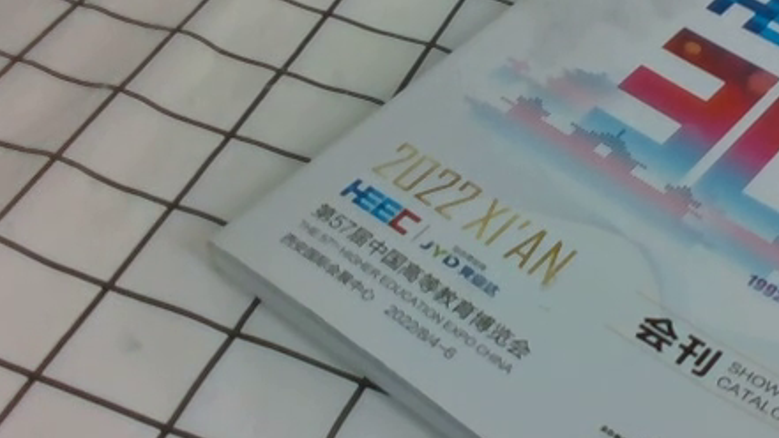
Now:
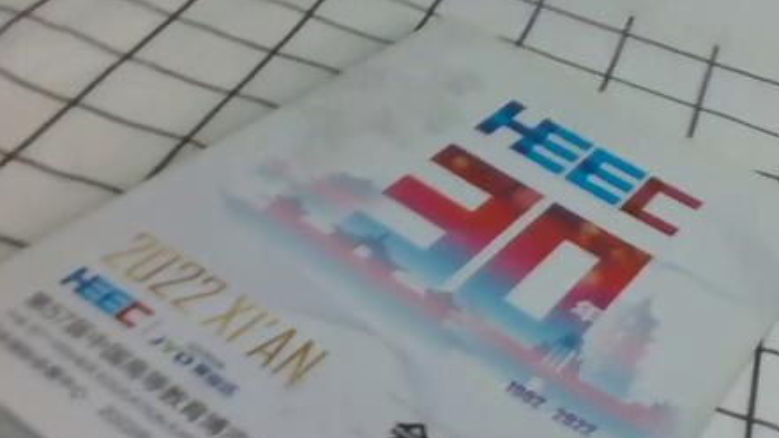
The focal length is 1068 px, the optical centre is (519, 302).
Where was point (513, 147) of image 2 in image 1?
[746, 26]
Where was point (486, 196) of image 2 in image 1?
[720, 83]
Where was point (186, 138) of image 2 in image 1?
[431, 43]
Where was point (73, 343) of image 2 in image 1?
[357, 250]
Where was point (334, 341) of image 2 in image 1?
[582, 241]
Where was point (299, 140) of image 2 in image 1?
[536, 37]
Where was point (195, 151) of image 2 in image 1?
[440, 56]
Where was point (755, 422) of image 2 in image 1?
out of view
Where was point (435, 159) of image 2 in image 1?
[667, 47]
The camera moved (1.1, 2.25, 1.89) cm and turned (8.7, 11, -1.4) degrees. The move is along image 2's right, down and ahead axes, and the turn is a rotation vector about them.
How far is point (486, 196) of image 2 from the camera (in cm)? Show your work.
In image 1: (720, 83)
Lens distortion: small
With the camera's turn undone = (720, 83) rotated by (-8.7, -11, 1.4) degrees = (514, 253)
Shift in y = 253 - 196 = 57 px
Pixels from centre = 253 - 302 = -49 px
Depth = (focal length · move down - pixels from centre · move ahead) / shift = (1068 · 2.25 - (-49) · 1.89) / 57 = (2403 - (-92.61)) / 57 = 2495.61 / 57 = 43.8 cm
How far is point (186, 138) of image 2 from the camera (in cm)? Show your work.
In image 1: (431, 43)
Lens distortion: small
With the camera's turn undone = (431, 43) rotated by (-8.7, -11, 1.4) degrees = (228, 200)
Shift in y = 200 - 138 = 62 px
Pixels from centre = 200 - 302 = -102 px
Depth = (focal length · move down - pixels from centre · move ahead) / shift = (1068 · 2.25 - (-102) · 1.89) / 62 = (2403 - (-192.78)) / 62 = 2595.78 / 62 = 41.9 cm
